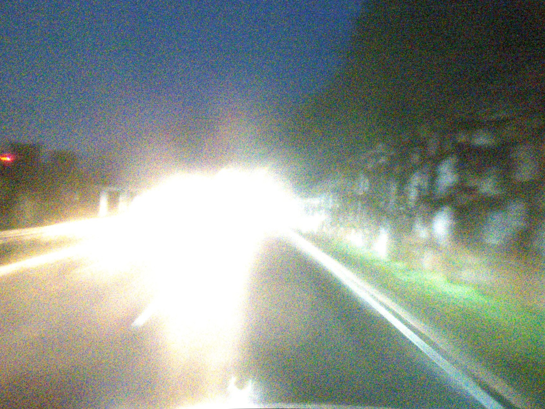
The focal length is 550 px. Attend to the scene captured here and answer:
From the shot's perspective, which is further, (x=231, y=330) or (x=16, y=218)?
(x=16, y=218)

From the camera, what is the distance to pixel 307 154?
65133 millimetres

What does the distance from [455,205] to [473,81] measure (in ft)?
36.3

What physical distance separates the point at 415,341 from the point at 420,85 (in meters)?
20.0

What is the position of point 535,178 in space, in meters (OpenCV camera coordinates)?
(3.31, -0.31, 6.91)

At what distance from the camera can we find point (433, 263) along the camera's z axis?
32.6 feet

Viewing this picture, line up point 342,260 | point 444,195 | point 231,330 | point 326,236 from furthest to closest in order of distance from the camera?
1. point 326,236
2. point 342,260
3. point 444,195
4. point 231,330

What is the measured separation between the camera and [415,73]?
24.1 m

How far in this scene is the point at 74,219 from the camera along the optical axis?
19.4 meters

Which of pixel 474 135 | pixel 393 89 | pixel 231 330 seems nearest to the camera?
pixel 231 330

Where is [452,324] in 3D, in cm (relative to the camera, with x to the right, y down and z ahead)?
(212, 134, 649)

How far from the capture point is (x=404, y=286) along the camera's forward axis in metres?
8.99

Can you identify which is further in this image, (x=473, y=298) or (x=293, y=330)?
(x=473, y=298)

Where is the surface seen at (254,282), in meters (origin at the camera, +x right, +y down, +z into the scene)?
(-0.34, 1.46, 10.77)

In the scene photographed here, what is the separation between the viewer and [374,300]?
8800 mm

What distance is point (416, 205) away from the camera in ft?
38.6

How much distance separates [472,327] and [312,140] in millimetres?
46728

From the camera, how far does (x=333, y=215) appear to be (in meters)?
23.9

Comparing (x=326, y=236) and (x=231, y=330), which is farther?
(x=326, y=236)

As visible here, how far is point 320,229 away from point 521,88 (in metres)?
19.6

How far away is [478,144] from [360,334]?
4.10 meters

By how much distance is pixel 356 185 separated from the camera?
63.4 ft

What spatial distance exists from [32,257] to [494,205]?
11.6 m
